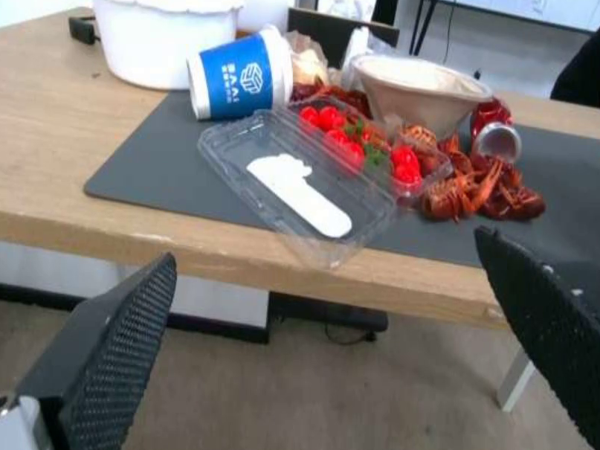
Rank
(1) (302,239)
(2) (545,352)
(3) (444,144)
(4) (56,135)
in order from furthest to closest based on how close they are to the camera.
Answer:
1. (3) (444,144)
2. (4) (56,135)
3. (1) (302,239)
4. (2) (545,352)

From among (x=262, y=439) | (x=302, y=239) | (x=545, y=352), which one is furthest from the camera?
(x=262, y=439)

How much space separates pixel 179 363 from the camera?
42.51 inches

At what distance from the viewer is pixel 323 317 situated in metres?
1.23

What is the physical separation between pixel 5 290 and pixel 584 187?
1469 mm

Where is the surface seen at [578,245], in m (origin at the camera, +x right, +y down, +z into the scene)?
(0.271, 0.015, 0.350)

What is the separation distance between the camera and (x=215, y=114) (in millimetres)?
429

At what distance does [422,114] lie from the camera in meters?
0.45

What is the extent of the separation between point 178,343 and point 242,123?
0.88 metres

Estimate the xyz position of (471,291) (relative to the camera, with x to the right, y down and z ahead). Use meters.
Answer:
(0.134, 0.039, 0.280)

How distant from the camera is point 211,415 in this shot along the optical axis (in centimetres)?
98.1

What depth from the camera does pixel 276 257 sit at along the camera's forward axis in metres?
0.27

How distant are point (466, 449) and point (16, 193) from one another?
115.0cm

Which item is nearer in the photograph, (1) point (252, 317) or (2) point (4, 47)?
(2) point (4, 47)

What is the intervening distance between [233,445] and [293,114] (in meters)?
0.76

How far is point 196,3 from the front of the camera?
0.61 metres

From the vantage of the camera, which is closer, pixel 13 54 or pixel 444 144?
pixel 444 144

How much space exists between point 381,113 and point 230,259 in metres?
0.29

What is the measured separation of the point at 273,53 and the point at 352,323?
92.1 centimetres

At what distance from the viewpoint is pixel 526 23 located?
2.67 meters

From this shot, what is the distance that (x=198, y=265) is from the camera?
272 millimetres

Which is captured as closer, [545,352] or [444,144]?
[545,352]

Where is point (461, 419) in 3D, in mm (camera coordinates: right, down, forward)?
(496, 447, 1105)
